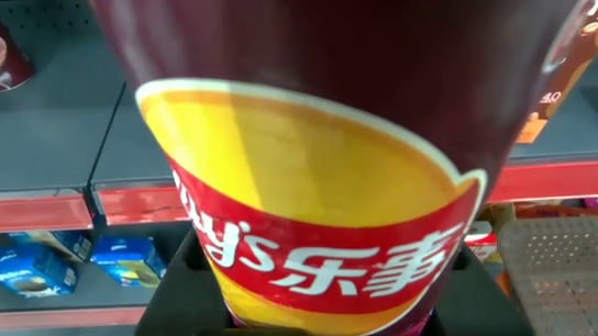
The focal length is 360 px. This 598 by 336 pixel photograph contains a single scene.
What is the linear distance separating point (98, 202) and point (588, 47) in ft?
1.505

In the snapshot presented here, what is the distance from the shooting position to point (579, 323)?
39.4 centimetres

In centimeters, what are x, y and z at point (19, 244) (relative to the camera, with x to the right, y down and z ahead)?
(-51.9, 14.2, 65.3)

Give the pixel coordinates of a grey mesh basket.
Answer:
[575, 293]

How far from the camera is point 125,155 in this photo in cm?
39.3

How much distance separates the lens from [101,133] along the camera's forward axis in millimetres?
416

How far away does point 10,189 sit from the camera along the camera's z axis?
37.6 cm

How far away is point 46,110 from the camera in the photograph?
44.5 centimetres

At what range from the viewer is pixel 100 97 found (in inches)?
17.83

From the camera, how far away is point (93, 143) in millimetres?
407

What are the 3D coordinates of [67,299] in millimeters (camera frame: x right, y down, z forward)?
(-468, 266, 714)

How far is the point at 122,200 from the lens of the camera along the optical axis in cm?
38.0

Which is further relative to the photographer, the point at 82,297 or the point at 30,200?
the point at 82,297

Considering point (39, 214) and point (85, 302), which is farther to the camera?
point (85, 302)

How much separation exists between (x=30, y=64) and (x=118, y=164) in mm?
238

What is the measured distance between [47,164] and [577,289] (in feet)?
2.003

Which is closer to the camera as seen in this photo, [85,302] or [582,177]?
[582,177]

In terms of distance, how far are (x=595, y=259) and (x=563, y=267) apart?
0.033m
